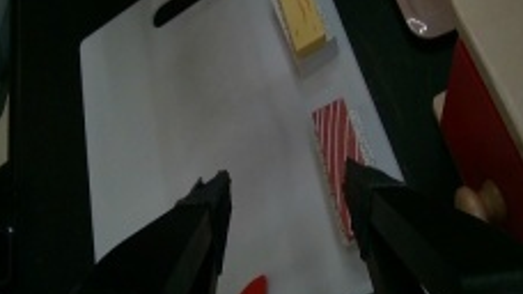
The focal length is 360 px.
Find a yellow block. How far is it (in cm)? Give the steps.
Location: (301, 17)
Edge pixels: (283, 9), (314, 0)
Size in the image = √((314 − 283)² + (9 − 0)²) = 32 px
Real size ≈ 2.5 cm
Depth = focal length × real size ÷ size in the image = 360 × 2.5 ÷ 32 = 28.1 cm
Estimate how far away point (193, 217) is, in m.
0.105
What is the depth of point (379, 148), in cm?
27.4
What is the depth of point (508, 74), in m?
0.160
